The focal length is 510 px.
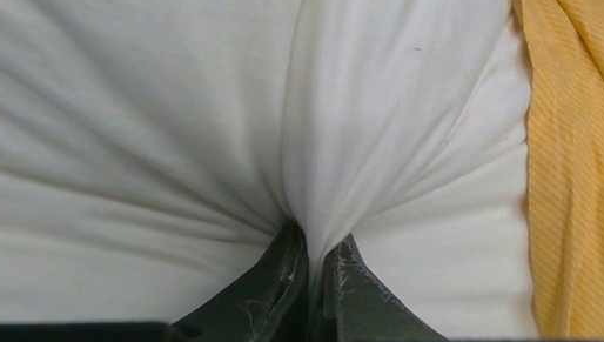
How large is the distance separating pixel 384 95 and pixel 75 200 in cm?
8.6

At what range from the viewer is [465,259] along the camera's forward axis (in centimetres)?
16.5

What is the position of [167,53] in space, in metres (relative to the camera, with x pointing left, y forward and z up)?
(0.033, 0.129, 0.029)

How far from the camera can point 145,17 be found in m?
0.127

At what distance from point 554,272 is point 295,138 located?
105 millimetres

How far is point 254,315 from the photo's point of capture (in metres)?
0.087

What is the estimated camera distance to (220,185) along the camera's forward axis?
0.453 ft

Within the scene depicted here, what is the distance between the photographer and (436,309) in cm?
16.0

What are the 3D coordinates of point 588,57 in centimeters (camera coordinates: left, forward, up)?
(-10.8, 18.4, 4.3)

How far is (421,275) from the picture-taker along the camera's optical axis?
0.160m

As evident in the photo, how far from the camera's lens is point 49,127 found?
13.2cm

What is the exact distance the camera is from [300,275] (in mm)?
109

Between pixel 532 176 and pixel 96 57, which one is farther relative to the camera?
pixel 532 176

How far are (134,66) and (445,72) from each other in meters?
0.089

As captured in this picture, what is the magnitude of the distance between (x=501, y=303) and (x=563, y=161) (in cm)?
5.3

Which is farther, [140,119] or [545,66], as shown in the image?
[545,66]

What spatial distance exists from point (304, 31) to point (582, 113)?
0.360 ft

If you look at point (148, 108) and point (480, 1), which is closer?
point (148, 108)

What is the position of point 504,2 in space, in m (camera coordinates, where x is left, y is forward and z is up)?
(-0.073, 0.177, 0.061)

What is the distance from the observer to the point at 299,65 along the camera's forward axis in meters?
0.134
